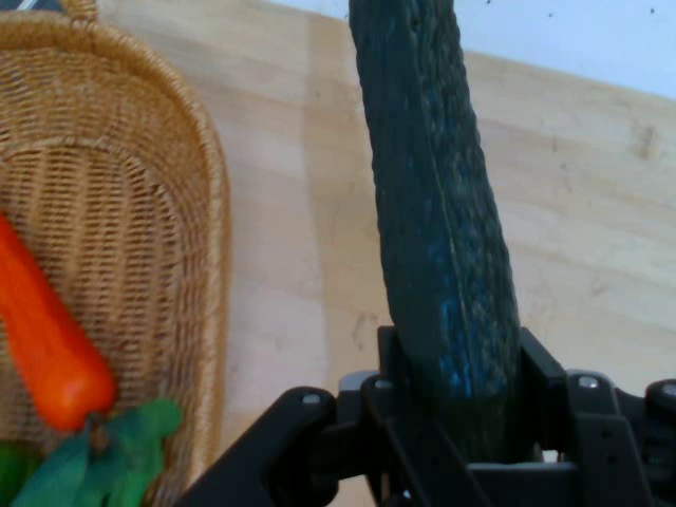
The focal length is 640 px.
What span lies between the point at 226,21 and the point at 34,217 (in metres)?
0.185

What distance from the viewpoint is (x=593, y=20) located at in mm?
412

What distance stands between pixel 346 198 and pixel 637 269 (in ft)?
0.562

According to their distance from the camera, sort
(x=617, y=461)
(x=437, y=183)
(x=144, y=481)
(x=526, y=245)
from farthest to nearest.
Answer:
(x=526, y=245), (x=144, y=481), (x=437, y=183), (x=617, y=461)

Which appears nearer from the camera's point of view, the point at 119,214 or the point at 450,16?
the point at 450,16

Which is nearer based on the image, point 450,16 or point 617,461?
point 617,461

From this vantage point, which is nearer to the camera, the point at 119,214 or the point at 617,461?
the point at 617,461

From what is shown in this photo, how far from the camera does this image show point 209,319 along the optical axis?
296 millimetres

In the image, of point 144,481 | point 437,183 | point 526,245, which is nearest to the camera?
point 437,183

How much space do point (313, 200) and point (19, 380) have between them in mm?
199

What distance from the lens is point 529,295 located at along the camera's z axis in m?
0.361

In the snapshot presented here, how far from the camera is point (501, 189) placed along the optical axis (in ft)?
1.261

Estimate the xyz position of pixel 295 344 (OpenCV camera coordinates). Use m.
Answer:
(-0.025, 0.053, 0.369)

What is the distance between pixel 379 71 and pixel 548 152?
0.249 metres

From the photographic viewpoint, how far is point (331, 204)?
1.298 ft

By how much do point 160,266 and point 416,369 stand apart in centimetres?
26.1

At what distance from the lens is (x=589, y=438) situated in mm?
108

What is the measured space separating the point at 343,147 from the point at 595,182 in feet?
0.501

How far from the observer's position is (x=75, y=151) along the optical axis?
0.413 metres

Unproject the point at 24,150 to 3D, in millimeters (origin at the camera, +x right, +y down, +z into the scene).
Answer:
(-201, -67, 414)

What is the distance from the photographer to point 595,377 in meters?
0.139

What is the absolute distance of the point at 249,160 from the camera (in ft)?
1.353

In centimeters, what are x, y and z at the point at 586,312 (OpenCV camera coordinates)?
(13.7, 3.2, 35.5)
